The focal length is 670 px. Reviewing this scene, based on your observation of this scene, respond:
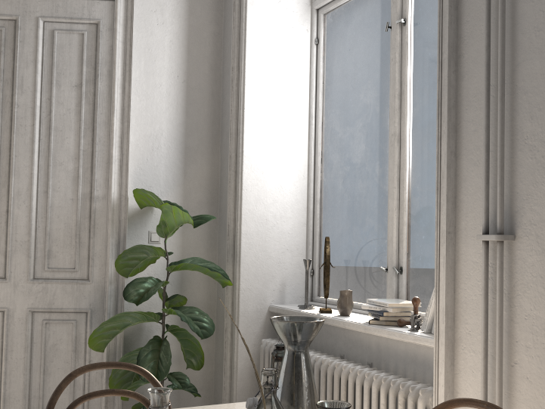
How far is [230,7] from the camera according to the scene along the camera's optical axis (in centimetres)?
440

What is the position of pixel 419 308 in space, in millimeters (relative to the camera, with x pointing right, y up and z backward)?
(734, -522, -3336)

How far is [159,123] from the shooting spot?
14.0 feet

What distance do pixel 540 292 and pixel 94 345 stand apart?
8.56ft

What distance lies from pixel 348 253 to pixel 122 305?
1.40m

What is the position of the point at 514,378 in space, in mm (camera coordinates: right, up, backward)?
(772, -555, -2119)

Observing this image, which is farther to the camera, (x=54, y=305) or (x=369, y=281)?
(x=54, y=305)

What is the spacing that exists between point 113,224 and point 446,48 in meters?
2.39

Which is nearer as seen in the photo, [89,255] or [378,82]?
[378,82]

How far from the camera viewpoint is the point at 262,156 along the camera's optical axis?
13.7ft

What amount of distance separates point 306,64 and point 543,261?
262cm

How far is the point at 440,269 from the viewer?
245 cm

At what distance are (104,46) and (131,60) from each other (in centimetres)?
19

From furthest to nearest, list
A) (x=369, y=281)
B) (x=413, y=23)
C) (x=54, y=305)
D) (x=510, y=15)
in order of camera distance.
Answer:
(x=54, y=305)
(x=369, y=281)
(x=413, y=23)
(x=510, y=15)

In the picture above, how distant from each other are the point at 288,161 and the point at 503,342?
2302 mm

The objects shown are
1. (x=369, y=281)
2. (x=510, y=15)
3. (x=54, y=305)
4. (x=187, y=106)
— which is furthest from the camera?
(x=187, y=106)

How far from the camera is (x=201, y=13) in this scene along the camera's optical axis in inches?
174

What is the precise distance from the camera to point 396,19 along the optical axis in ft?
11.6

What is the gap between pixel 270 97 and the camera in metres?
4.22

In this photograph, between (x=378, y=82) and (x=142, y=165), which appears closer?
(x=378, y=82)

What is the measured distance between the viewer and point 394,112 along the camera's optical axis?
3.52m

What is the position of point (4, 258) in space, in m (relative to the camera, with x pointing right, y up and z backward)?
(-1.62, -0.33, -4.07)

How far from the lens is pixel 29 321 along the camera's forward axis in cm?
404
